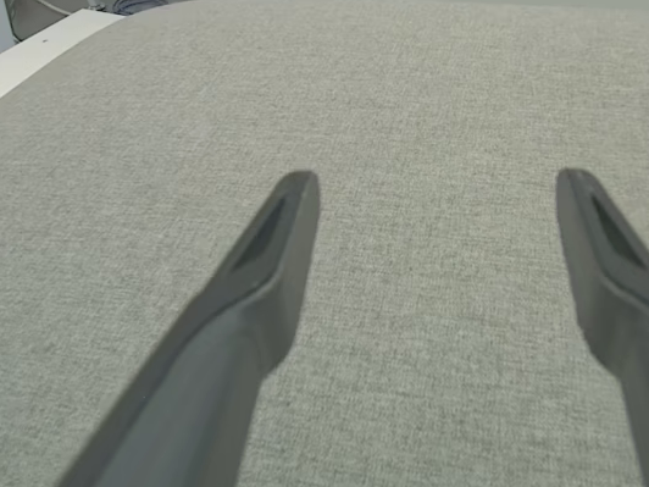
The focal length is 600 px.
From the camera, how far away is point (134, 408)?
0.236 ft

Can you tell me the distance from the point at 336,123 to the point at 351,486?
0.540 ft

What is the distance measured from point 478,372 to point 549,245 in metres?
0.058

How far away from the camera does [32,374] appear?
0.719ft

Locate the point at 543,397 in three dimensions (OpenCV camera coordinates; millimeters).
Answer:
(66, 46, 180)

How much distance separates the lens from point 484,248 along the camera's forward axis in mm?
218

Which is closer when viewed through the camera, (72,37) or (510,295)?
(510,295)

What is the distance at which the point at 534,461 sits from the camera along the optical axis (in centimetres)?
17.0

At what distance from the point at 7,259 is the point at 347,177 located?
14.0 centimetres

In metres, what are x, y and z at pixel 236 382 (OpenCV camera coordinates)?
(-0.010, 0.017, 0.078)

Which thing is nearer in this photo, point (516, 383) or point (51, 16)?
point (516, 383)

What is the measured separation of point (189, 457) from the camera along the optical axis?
0.227 feet

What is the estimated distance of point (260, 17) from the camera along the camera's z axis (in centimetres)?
39.6

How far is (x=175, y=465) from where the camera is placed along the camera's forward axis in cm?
6.8

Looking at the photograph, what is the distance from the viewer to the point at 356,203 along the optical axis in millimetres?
245

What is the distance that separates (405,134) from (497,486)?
0.155 m

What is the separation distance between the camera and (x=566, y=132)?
25.5 centimetres

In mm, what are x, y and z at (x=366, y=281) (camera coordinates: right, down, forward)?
(16, 13, 218)

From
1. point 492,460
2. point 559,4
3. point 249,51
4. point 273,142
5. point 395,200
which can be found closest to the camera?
point 492,460

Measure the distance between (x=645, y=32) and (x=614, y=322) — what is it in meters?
0.322

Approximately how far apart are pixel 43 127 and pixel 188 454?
310 millimetres

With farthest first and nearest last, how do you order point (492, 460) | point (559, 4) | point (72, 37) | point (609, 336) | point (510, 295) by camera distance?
point (72, 37) > point (559, 4) > point (510, 295) > point (492, 460) > point (609, 336)

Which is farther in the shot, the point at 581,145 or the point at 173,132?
the point at 173,132
